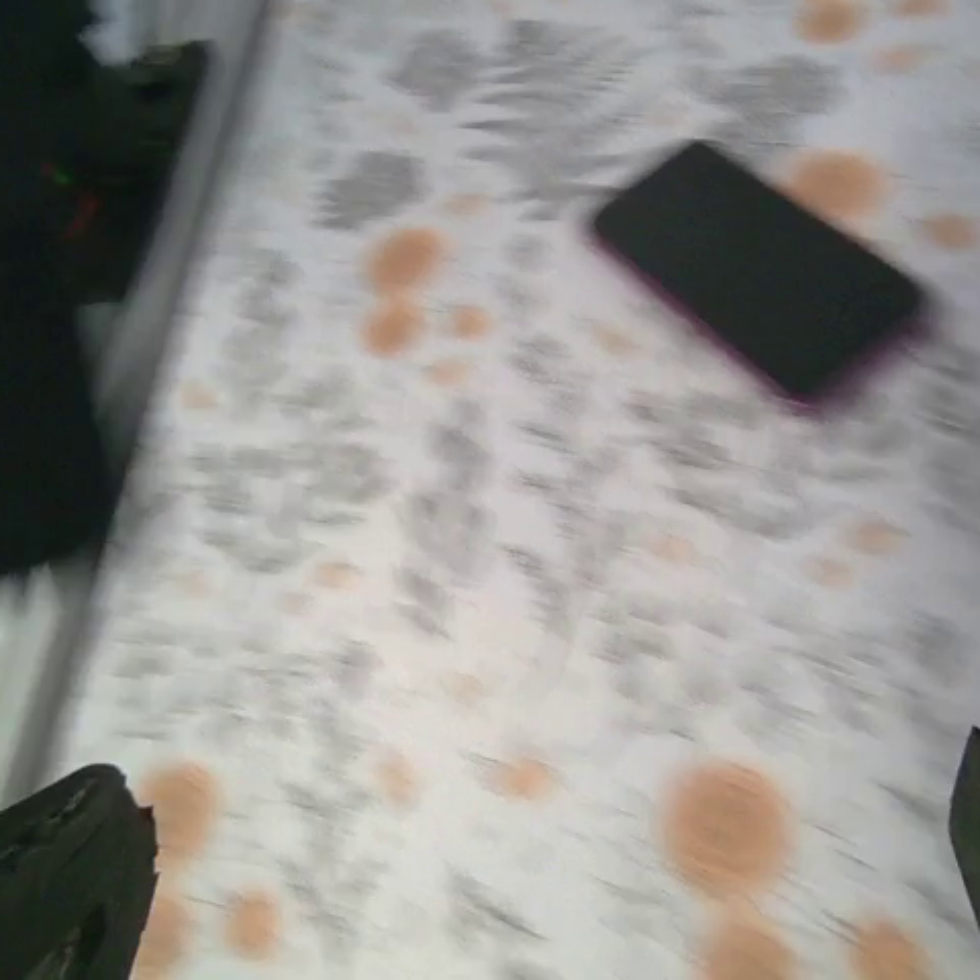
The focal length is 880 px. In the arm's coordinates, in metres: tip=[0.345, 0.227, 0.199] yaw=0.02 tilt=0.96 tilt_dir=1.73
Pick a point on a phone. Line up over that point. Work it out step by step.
Phone: pixel (766, 276)
Spot straight below the gripper: (710, 917)
Gap right in the image ~ 0.042 m
Gap up in the image ~ 0.227 m
Image right, in the arm's axes = (cos(yaw), sin(yaw)) = (cos(0.02), sin(0.02)) = (1.000, 0.020)
Image up, in the arm's axes = (-sin(yaw), cos(yaw)) = (-0.020, 1.000)
Move = gap right * image right + gap up * image up = 0.042 * (1.000, 0.020) + 0.227 * (-0.020, 1.000) = (0.037, 0.228) m
Target = tip + move = (0.345, 0.227) + (0.037, 0.228) = (0.382, 0.455) m
Length of the move = sqrt(0.037**2 + 0.228**2) = 0.231 m
Lined up before moving (within 0.02 m)? 0.231 >= 0.02, so no
